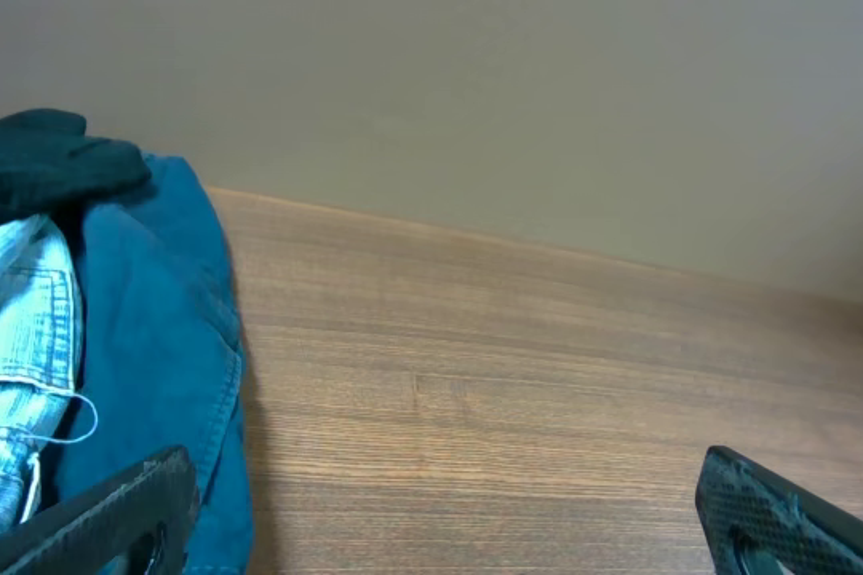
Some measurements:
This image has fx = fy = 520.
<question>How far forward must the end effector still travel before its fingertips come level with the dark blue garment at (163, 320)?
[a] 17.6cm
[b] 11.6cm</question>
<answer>a</answer>
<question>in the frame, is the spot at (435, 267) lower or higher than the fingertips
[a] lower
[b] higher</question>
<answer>b</answer>
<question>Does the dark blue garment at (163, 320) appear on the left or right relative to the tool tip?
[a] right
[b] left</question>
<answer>b</answer>
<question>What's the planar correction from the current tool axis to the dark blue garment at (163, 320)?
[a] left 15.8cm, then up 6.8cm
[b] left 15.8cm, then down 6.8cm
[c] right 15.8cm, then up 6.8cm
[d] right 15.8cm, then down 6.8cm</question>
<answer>b</answer>
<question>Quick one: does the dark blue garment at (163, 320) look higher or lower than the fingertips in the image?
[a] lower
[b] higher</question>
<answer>b</answer>
